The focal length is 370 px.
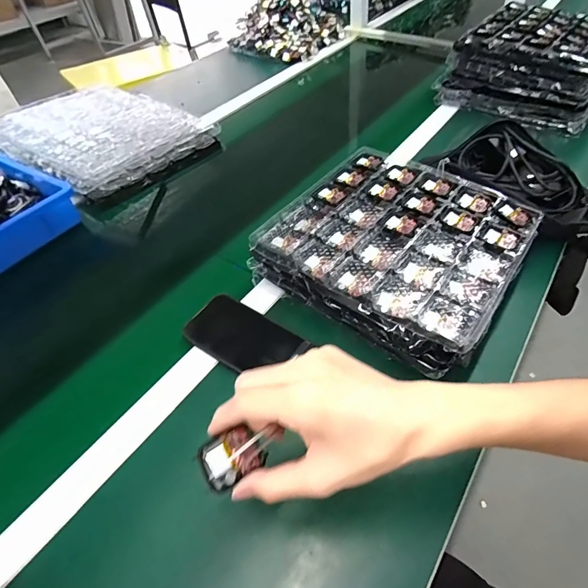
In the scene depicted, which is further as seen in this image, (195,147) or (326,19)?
(326,19)

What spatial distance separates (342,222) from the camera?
0.490 meters

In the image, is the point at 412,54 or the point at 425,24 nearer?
the point at 412,54

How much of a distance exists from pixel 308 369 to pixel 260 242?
25.5cm

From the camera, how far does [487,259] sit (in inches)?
16.60

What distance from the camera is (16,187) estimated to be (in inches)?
25.83

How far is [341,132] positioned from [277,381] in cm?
147.1

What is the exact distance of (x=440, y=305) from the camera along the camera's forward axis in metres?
0.387

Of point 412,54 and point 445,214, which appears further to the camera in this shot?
point 412,54

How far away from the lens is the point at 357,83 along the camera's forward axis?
1326mm

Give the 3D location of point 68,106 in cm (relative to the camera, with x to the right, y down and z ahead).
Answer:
(-44.1, -36.9, 79.9)

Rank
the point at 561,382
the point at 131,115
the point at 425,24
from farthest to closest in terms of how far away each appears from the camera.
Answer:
the point at 425,24 → the point at 131,115 → the point at 561,382

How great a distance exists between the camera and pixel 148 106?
2.610 ft

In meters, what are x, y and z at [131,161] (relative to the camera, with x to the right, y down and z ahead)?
(-0.290, -0.238, 0.718)

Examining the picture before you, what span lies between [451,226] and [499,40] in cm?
54.4

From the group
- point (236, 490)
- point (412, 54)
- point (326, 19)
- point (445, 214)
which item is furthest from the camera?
point (412, 54)

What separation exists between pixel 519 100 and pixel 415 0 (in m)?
1.075

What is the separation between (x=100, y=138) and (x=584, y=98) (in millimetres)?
896

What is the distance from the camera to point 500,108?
0.764 m

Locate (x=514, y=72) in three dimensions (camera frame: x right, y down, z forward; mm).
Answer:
(440, -436, 719)

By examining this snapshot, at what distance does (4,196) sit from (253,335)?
0.452m

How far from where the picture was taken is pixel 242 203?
1629 mm

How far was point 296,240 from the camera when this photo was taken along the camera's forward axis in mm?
474
